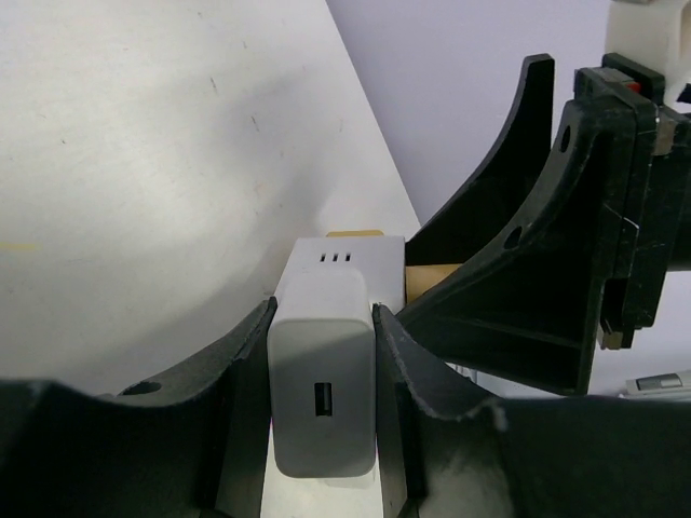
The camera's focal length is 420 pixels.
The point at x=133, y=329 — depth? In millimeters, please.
159 millimeters

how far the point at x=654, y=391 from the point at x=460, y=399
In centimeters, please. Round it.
79 centimeters

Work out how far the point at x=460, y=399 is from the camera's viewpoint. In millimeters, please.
70 millimeters

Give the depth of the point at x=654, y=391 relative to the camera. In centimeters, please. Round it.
67 centimeters

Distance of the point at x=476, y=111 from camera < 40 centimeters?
No

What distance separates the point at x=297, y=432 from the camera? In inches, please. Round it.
5 inches

